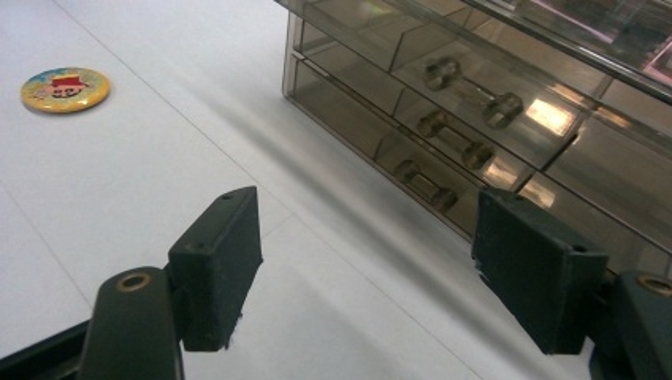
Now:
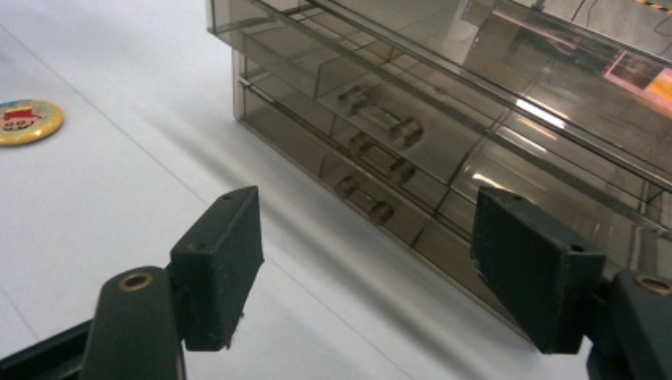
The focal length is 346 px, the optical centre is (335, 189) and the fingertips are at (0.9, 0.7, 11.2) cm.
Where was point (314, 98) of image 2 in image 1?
[389, 71]
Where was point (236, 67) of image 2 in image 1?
[291, 39]
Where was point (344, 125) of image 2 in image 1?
[412, 103]
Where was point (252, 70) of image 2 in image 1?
[311, 41]
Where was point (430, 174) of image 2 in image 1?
[521, 158]
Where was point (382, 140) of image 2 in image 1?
[470, 118]
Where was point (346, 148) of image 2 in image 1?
[410, 128]
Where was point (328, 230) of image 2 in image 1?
[384, 215]
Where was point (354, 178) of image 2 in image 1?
[415, 161]
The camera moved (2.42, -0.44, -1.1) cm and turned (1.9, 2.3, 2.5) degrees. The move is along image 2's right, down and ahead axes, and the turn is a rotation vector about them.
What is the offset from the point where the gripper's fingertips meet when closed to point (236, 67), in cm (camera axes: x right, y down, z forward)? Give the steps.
Same point in image 1: (291, 39)
Lens distortion: small
Without the rotation = (291, 39) rotated by (-1.9, -2.3, -2.5) degrees = (271, 54)
Parallax in x = 271 - 236 = 35 px
Pixels from centre = 271 - 335 = -64 px
Depth = (focal length × move right - pixels from centre × move ahead) / parallax = (346 × 2.42 - (-64) × (-1.1)) / 35 = (837.32 - 70.4) / 35 = 766.92 / 35 = 21.9 cm
Right of the camera = (x - centre x) × depth / focal length = (236 - 335) × 21.9 / 346 = -6.3 cm
Down from the camera = (y - centre y) × depth / focal length = (67 - 189) × 21.9 / 346 = -7.7 cm
From the fingertips = (right, down, depth) - fingertips = (-6.3, -7.7, 21.9) - (0.9, 0.7, 11.2) = (-7.2, -8.4, 10.7) cm
Between the fingers? no
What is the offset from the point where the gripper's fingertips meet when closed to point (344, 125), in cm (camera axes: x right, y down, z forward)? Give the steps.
Same point in image 1: (412, 103)
Lens distortion: small
Without the rotation = (412, 103) rotated by (-1.9, -2.3, -2.5) degrees = (394, 113)
Parallax in x = 394 - 344 = 50 px
Pixels from centre = 394 - 335 = 59 px
Depth = (focal length × move right - pixels from centre × move ahead) / parallax = (346 × 2.42 - 59 × (-1.1)) / 50 = (837.32 - (-64.9)) / 50 = 902.22 / 50 = 18.0 cm
Right of the camera = (x - centre x) × depth / focal length = (344 - 335) × 18.0 / 346 = 0.5 cm
Down from the camera = (y - centre y) × depth / focal length = (125 - 189) × 18.0 / 346 = -3.3 cm
From the fingertips = (right, down, depth) - fingertips = (0.5, -3.3, 18.0) - (0.9, 0.7, 11.2) = (-0.4, -4.0, 6.8) cm
Between the fingers? no
